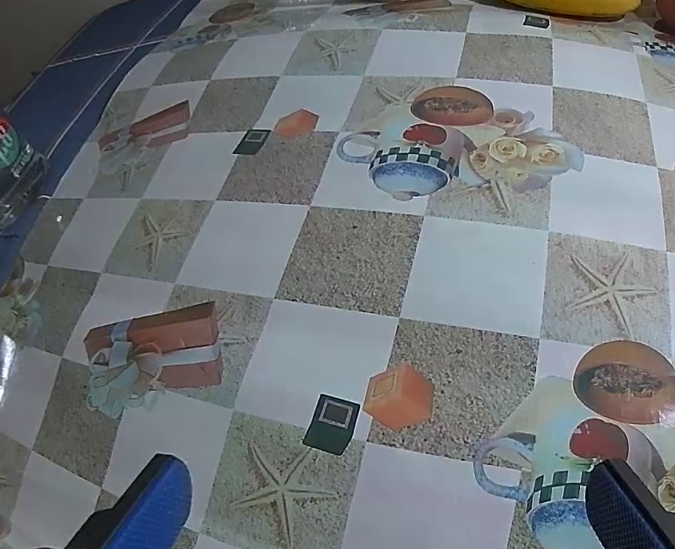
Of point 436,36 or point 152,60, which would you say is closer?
point 436,36

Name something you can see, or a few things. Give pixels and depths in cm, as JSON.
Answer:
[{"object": "counter", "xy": [455, 268], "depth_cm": 23.5}]

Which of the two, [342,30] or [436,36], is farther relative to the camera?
[342,30]

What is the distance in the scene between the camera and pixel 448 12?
36.0cm

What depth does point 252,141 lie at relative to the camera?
0.323 meters

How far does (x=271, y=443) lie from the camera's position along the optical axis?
209 millimetres

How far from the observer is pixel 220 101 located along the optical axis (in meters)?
0.360

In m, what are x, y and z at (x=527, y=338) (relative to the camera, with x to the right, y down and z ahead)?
(0.086, 0.028, 0.207)

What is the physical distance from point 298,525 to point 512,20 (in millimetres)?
384

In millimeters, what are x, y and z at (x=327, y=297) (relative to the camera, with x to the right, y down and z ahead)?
(-5, 12, 244)

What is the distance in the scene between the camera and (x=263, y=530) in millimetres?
188

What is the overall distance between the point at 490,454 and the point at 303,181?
0.622 feet

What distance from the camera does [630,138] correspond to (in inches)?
9.97

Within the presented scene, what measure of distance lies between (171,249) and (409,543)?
216 mm

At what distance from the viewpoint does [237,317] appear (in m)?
0.250

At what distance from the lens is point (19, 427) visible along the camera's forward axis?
25.0 cm

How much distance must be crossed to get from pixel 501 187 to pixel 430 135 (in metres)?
0.060

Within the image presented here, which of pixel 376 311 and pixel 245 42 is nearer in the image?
pixel 376 311
